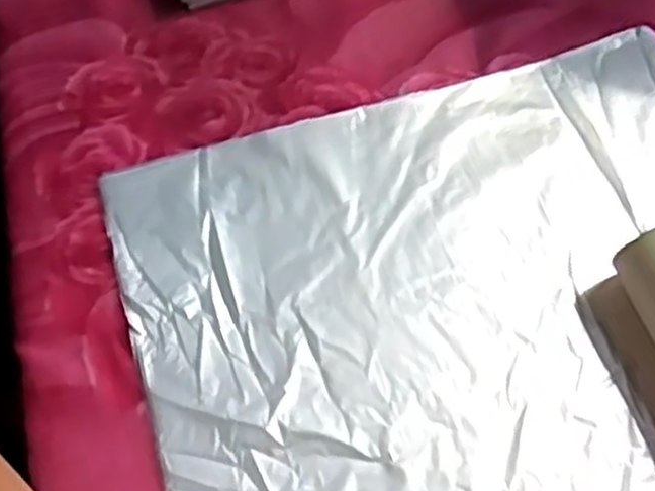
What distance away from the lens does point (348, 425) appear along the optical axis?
1.129ft

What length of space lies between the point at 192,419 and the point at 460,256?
0.145 meters

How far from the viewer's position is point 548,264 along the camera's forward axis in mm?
378

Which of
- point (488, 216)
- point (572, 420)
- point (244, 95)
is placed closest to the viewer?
point (572, 420)

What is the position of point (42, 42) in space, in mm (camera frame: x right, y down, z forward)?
(-162, -115, 452)

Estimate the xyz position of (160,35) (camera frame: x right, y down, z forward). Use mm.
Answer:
(-95, -118, 450)

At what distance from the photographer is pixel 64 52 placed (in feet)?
1.468

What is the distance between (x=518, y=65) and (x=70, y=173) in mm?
243

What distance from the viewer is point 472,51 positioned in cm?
43.8

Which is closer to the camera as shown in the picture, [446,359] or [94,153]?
[446,359]

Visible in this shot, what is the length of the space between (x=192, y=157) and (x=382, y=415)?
164mm

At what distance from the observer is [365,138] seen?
1.342ft

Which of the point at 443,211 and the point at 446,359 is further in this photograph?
the point at 443,211

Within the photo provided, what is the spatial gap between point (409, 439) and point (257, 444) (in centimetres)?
6.5

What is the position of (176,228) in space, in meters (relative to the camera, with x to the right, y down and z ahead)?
(-0.074, -0.008, 0.387)

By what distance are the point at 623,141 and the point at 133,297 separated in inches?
10.08

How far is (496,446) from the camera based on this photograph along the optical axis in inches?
13.35

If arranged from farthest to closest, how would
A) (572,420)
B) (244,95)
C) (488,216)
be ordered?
(244,95) → (488,216) → (572,420)

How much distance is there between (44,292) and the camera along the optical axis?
378 mm

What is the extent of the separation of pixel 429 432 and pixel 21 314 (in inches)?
7.76

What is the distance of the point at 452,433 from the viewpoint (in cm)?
34.2

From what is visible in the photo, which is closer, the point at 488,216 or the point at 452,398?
the point at 452,398

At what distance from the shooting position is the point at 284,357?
0.358 m
